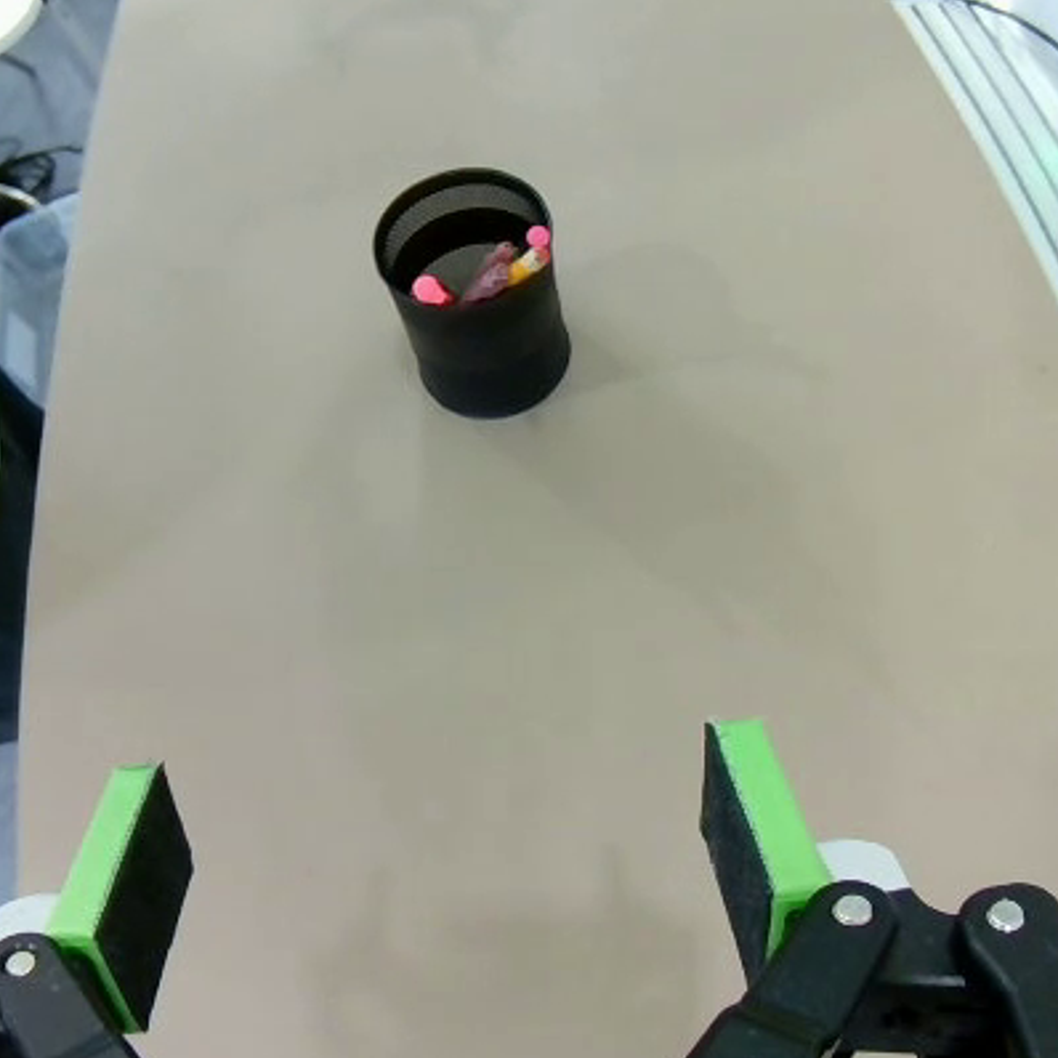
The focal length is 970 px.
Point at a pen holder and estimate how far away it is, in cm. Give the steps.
Position in the image: (490, 360)
Opposite edges: (452, 171), (491, 415)
Span in the image = √((491 - 452)² + (415 - 171)²) = 247 px
True span ≈ 12.4 cm
Depth = focal length × true span / span in the image = 970 × 12.4 / 247 = 48.7 cm
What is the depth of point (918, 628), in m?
0.405
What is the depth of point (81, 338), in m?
0.585
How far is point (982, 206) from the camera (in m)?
0.486
